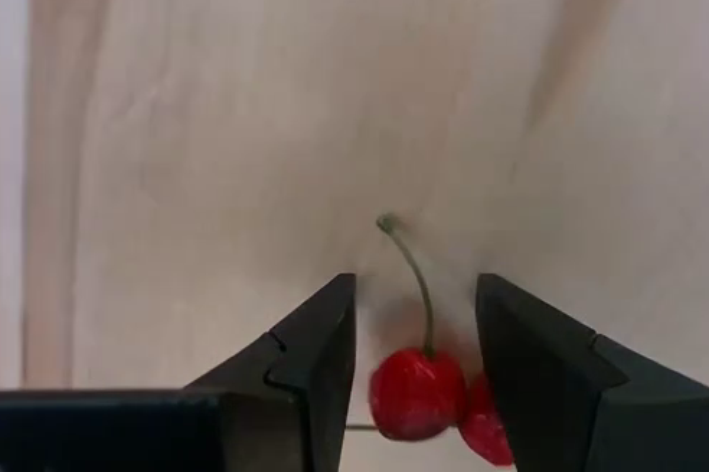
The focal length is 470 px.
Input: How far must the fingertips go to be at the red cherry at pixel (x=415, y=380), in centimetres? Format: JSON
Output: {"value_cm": 1.9}
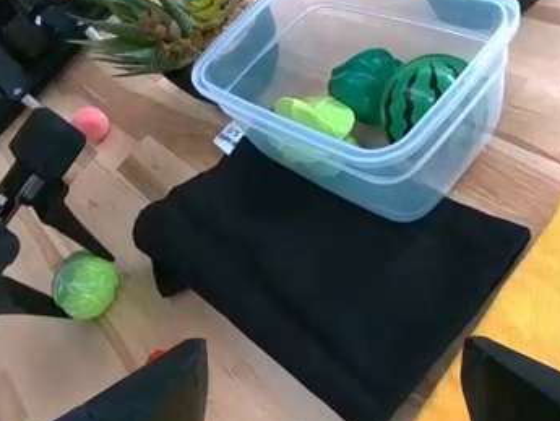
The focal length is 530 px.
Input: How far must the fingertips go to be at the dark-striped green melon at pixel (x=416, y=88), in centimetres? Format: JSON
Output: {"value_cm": 22.6}
